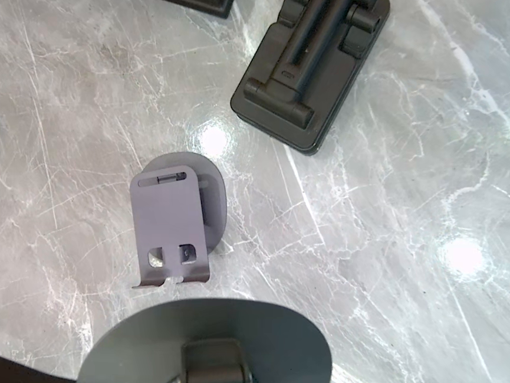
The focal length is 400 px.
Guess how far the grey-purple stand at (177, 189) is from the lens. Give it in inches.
11.8
